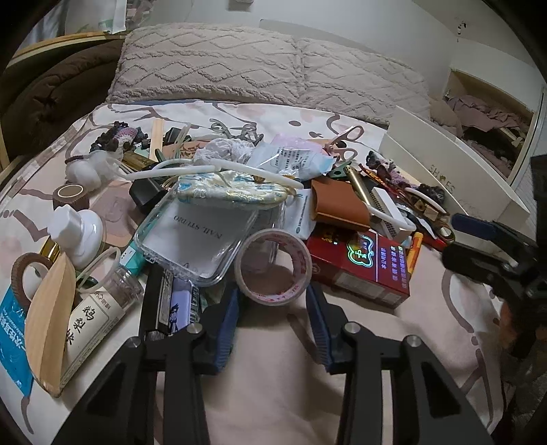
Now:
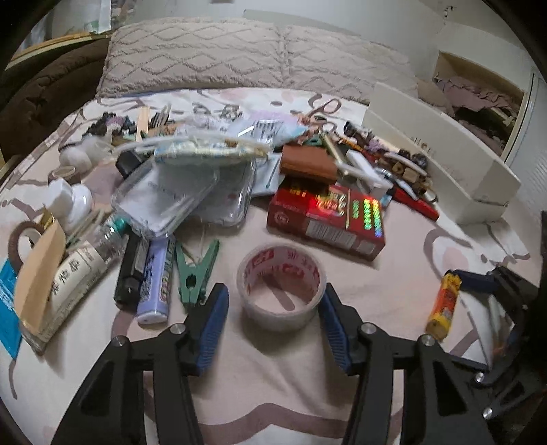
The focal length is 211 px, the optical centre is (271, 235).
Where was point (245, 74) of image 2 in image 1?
[261, 88]
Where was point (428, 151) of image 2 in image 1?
[447, 185]
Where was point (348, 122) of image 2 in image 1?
[371, 152]
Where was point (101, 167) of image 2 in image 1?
[112, 189]
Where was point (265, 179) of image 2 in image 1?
[295, 221]
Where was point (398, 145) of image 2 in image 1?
[417, 177]
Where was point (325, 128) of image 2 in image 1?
[346, 156]
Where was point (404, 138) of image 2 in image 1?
[422, 168]
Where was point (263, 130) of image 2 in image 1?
[287, 159]
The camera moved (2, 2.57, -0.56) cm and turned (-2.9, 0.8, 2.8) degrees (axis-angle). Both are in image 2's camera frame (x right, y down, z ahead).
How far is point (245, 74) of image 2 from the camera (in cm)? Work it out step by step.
Same point in image 1: (261, 88)
Lens distortion: too large to triangulate
Depth ≈ 50.8 cm
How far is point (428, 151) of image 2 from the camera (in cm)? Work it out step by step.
Same point in image 1: (447, 185)
Lens distortion: too large to triangulate
Depth ≈ 23.8 cm
